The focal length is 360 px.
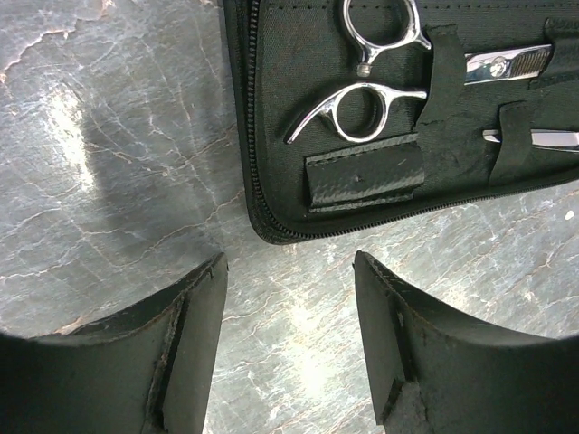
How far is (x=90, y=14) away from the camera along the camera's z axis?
0.347 feet

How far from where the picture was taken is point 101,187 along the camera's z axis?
125 millimetres

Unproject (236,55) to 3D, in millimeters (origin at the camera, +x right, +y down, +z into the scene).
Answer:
(-20, -55, 118)

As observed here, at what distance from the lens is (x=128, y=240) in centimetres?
13.5

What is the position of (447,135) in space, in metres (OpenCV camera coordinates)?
(0.069, -0.038, 0.160)

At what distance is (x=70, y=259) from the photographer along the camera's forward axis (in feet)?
0.427

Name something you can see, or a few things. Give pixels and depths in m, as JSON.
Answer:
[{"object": "inner scissors", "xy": [371, 81], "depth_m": 0.132}]

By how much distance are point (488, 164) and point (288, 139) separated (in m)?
0.108

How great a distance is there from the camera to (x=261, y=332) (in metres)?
0.175

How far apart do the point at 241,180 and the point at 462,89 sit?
100mm

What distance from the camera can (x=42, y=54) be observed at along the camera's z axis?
0.105m

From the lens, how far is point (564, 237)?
238 mm

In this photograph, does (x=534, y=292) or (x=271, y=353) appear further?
(x=534, y=292)

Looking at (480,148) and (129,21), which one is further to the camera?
(480,148)

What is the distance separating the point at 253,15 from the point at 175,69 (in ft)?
0.104

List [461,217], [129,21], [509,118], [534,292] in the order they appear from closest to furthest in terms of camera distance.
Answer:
[129,21]
[509,118]
[461,217]
[534,292]

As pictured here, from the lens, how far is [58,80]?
10.9 centimetres

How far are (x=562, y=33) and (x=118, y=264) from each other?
21.8 centimetres
